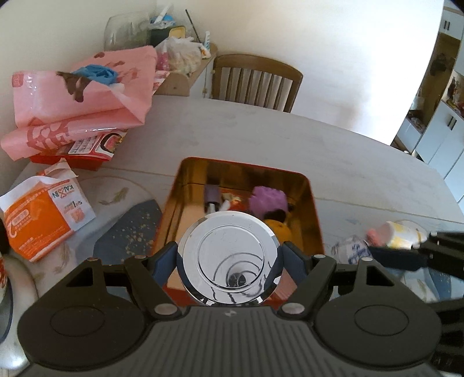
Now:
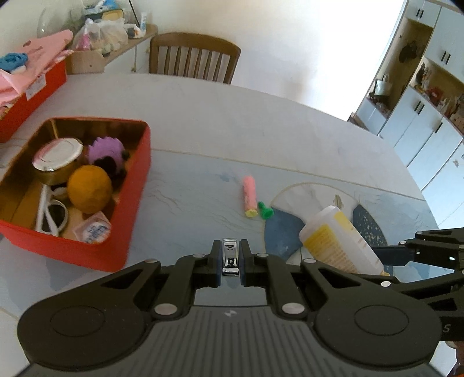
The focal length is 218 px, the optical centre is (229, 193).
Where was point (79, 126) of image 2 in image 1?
[226, 170]
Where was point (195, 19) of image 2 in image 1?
[255, 41]
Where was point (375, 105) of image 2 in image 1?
[410, 120]
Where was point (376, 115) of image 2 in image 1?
[411, 131]
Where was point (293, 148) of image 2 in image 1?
[383, 188]
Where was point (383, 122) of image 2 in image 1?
[418, 137]
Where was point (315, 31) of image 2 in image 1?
[366, 56]
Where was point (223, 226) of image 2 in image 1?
hidden
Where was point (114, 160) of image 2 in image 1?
[285, 212]
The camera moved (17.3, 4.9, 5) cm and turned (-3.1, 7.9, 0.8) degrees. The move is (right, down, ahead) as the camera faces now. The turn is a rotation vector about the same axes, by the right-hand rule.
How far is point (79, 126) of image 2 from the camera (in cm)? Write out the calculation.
In image 1: (226, 170)
Lens distortion: too large to triangulate
Estimated depth ≈ 25.3 cm
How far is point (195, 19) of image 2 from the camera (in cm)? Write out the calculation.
In image 1: (255, 41)
Lens distortion: too large to triangulate
Estimated depth ≈ 82.5 cm
